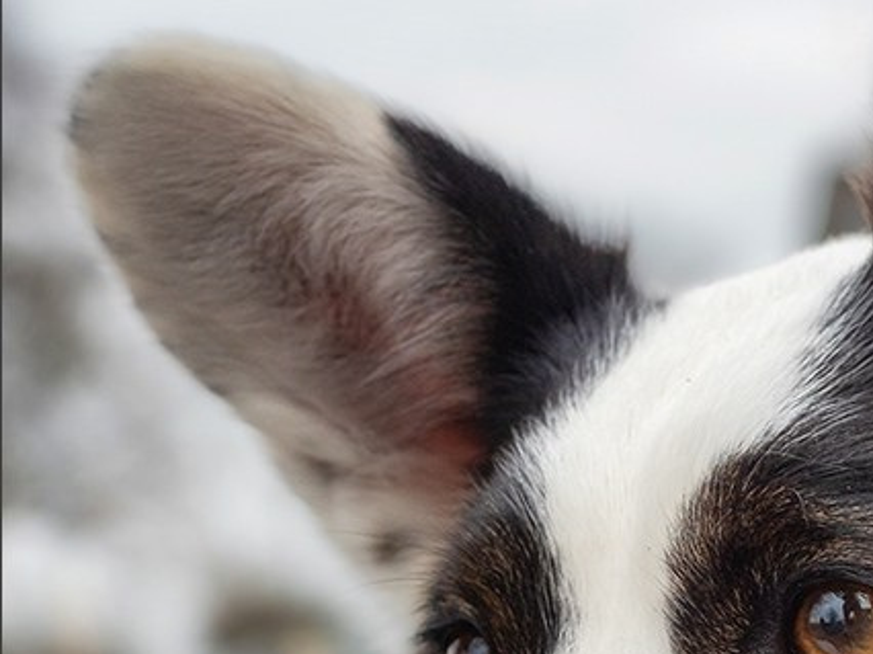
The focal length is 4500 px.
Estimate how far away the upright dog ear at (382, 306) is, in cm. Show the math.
Edge pixels: (78, 89), (523, 422)
Real span ≈ 9.3 cm
Span in the image = √((523 − 78)² + (422 − 89)²) = 556 px
Depth = focal length × real span / span in the image = 4500 × 9.3 / 556 = 75.3 cm
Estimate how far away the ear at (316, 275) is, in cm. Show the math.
Edge pixels: (78, 89), (520, 426)
Real span ≈ 9.3 cm
Span in the image = √((520 − 78)² + (426 − 89)²) = 556 px
Depth = focal length × real span / span in the image = 4500 × 9.3 / 556 = 75.3 cm
